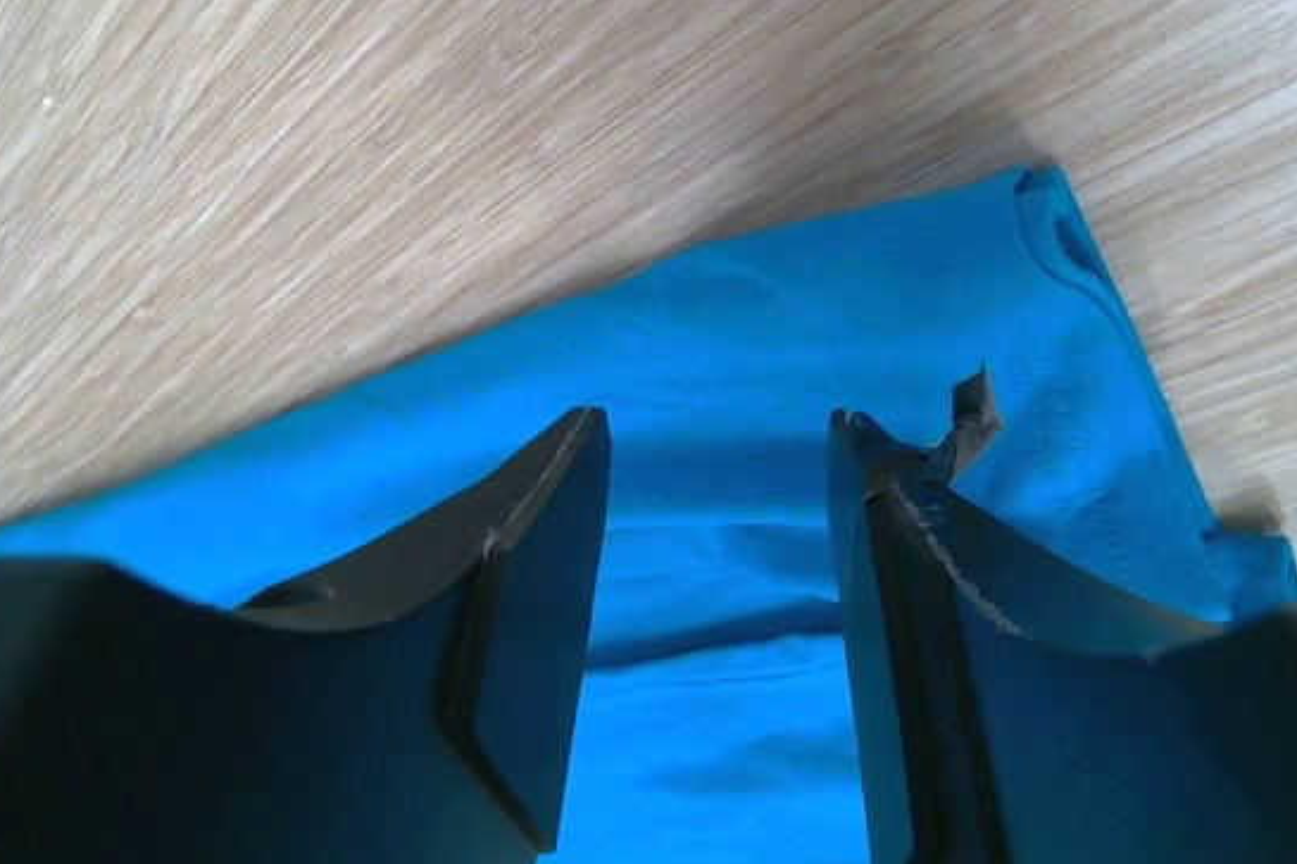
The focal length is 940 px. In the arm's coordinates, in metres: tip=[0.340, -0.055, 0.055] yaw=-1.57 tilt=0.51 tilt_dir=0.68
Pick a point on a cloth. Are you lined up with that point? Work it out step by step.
Cloth: at (715, 774)
Going straight down, the gripper lands at: (780, 325)
Error right in the picture: about -0.016 m
Error up in the picture: about -0.151 m
Picture right, in the arm's axes = (cos(yaw), sin(yaw)) = (cos(-1.57), sin(-1.57)) = (0.001, -1.000)
Picture up, in the arm's axes = (-sin(yaw), cos(yaw)) = (1.000, 0.001)
Move = error right * picture right + error up * picture up = -0.016 * (0.001, -1.000) + (-0.151) * (1.000, 0.001) = (-0.151, 0.016) m
Goal = tip + move = (0.340, -0.055) + (-0.151, 0.016) = (0.189, -0.039) m
Length of the move = sqrt((-0.151)^2 + 0.016^2) = 0.152 m
Lined up (within 0.02 m)? 0.152 >= 0.02, so no
